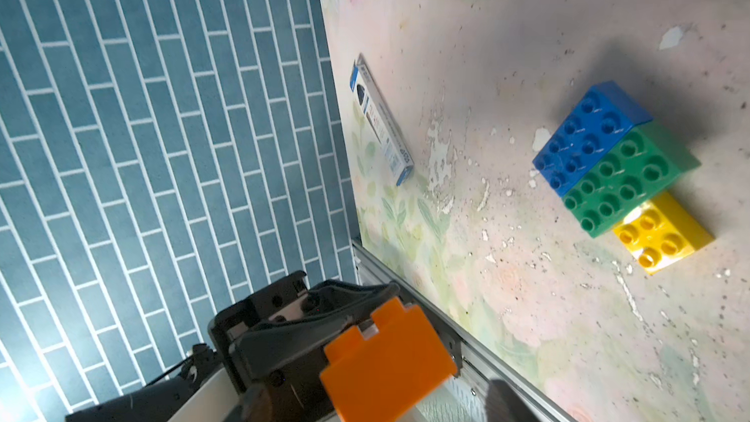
For a person standing where the camera is and facing the same way, which hand, left or right, is farther from the dark blue lego brick @ (606, 114)?
=> Left
If this photo were mirrored horizontally, on which side of the green brick @ (646, 162) would the gripper appear, left or right?
=> Right
